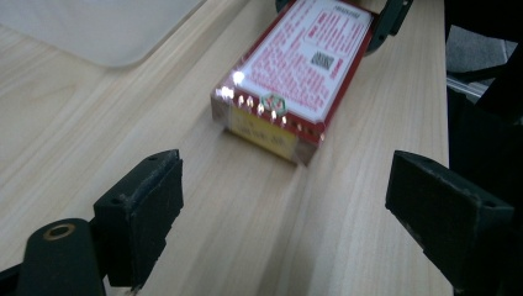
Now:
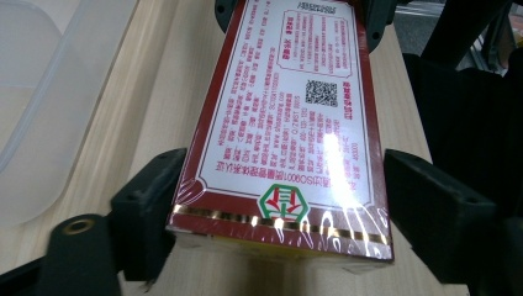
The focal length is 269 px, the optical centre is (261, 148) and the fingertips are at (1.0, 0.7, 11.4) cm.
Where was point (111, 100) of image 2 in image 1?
[196, 21]
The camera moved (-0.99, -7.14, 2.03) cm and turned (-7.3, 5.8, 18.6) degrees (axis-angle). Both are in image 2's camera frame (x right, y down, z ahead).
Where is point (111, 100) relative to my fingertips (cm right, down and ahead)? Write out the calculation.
Same point in image 1: (196, 21)
Lens distortion: small
With the camera's turn undone = (196, 21) rotated by (7.3, -5.8, -18.6) degrees = (114, 7)
Shift in y = 7 - 100 = -93 px
Pixels from centre = 7 - 148 = -141 px
Depth = (focal length * move down - pixels from centre * move ahead) / shift = (269 * (-7.14) - (-141) * 2.03) / (-93) = (-1920.66 - (-286.23)) / (-93) = -1634.43 / (-93) = 17.6 cm
Right of the camera = (x - centre x) * depth / focal length = (111 - 261) * 17.6 / 269 = -9.8 cm
Down from the camera = (y - centre y) * depth / focal length = (100 - 148) * 17.6 / 269 = -3.1 cm
From the fingertips = (right, down, depth) - fingertips = (-9.8, -3.1, 17.6) - (1.0, 0.7, 11.4) = (-10.8, -3.8, 6.2) cm
Between the fingers? no
